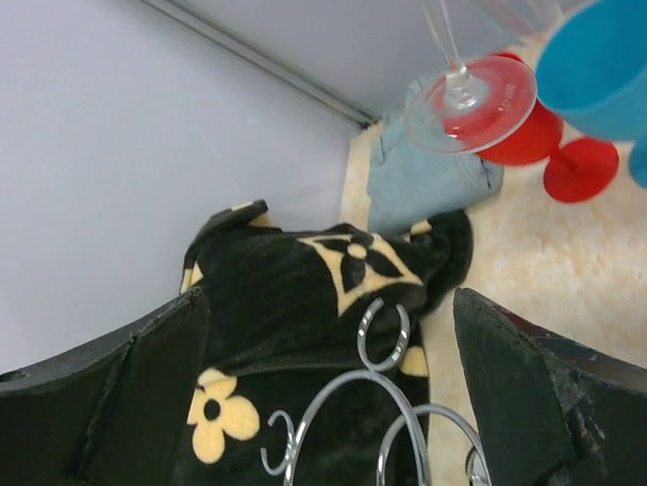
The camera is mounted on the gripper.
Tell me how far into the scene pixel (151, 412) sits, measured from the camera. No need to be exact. 0.10 metres.
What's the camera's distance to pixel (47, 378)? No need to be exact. 0.07 metres.
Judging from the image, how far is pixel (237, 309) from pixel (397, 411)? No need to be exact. 0.23 metres.
